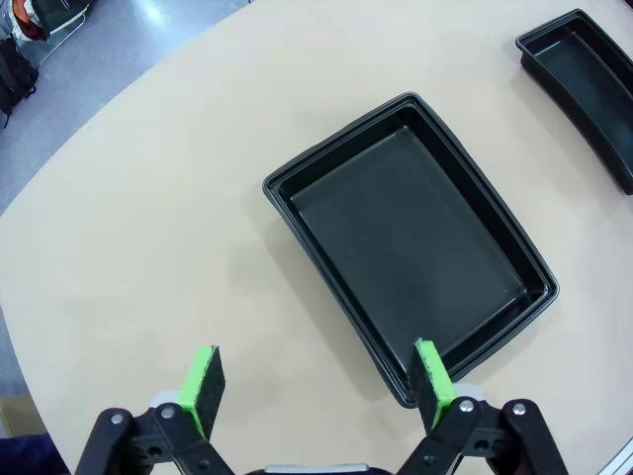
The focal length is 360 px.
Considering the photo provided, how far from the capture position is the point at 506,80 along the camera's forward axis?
27.4 centimetres

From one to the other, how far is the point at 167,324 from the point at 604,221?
1.276ft

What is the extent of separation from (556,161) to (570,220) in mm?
53

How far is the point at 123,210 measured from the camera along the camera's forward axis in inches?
11.65

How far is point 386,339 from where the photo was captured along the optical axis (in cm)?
24.8

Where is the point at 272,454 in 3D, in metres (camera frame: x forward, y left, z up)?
(0.244, 0.035, -0.167)

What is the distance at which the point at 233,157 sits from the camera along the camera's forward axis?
290mm

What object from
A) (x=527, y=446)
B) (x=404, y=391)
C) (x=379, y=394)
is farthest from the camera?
(x=379, y=394)

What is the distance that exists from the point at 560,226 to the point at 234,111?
298mm

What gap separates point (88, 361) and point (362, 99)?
1.137ft

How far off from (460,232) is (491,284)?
47 mm

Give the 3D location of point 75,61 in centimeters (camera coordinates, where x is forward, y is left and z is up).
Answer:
(132.6, 120.9, 90.2)

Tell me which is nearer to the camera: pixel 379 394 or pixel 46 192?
pixel 379 394

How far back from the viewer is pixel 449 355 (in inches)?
9.29

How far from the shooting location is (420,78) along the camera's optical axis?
28.3 centimetres

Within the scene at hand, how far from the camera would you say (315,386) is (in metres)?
0.250

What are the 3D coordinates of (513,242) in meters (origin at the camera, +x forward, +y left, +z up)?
(0.231, -0.142, -0.001)

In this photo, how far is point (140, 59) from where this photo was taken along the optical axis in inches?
49.90

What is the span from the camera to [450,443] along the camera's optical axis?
0.077 m

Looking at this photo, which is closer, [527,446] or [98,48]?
[527,446]

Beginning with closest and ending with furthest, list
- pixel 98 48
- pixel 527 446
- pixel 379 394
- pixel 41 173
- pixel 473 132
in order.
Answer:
pixel 527 446 < pixel 379 394 < pixel 473 132 < pixel 41 173 < pixel 98 48

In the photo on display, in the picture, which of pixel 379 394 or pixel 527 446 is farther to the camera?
pixel 379 394

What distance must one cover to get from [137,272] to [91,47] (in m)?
1.746
